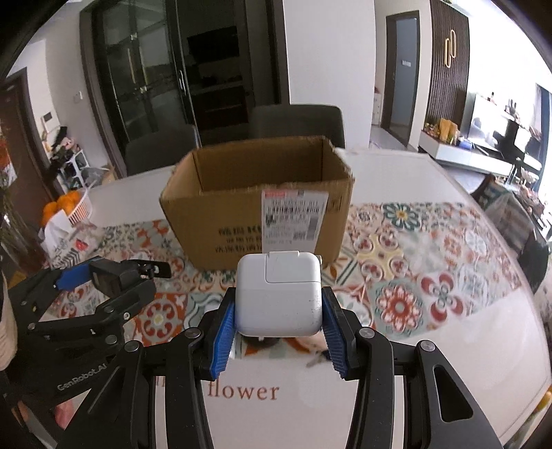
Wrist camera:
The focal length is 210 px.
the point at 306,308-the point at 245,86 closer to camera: the point at 306,308
